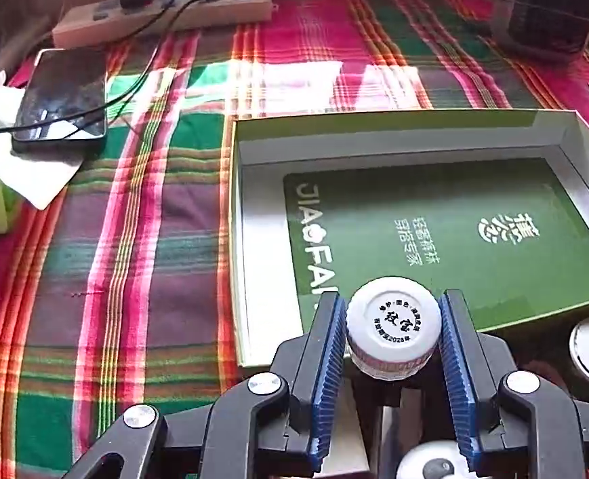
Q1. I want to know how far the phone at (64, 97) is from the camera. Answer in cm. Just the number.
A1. 28.8

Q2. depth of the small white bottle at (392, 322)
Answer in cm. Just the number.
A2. 11.1

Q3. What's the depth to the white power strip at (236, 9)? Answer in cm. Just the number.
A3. 39.0

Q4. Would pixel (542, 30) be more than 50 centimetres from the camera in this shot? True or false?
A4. False.

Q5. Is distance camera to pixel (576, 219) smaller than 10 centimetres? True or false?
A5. False.

